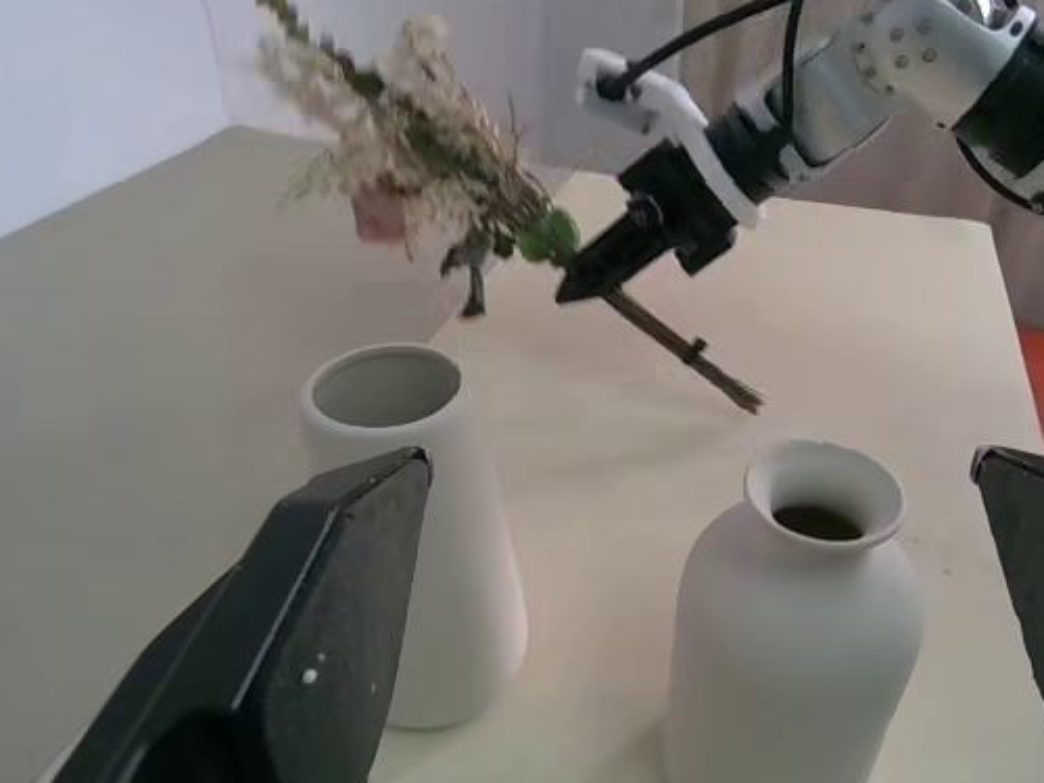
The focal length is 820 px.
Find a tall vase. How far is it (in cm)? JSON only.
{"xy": [800, 612], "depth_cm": 24.0}
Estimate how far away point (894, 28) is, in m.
0.36
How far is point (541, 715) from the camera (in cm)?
32.6
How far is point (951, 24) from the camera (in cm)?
34.7
